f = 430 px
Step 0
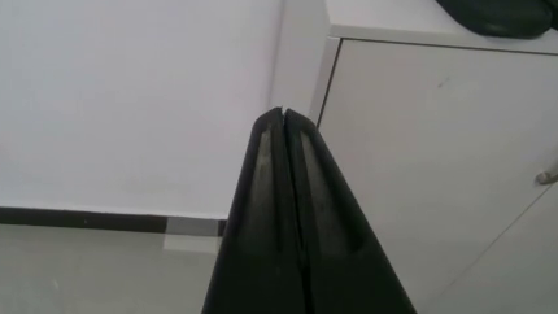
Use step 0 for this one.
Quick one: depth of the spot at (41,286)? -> Roughly 734 millimeters from the viewpoint.
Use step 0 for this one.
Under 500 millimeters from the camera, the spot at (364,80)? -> yes
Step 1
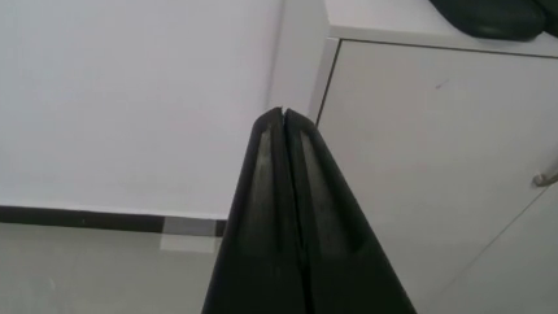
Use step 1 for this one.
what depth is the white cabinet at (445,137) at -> 298 millimeters.
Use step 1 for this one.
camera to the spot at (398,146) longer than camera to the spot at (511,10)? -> yes
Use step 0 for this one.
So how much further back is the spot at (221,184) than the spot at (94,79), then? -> The gap is 187 millimeters.
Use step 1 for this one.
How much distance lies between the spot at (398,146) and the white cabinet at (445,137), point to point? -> 32 millimeters
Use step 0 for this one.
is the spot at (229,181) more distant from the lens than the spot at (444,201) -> yes
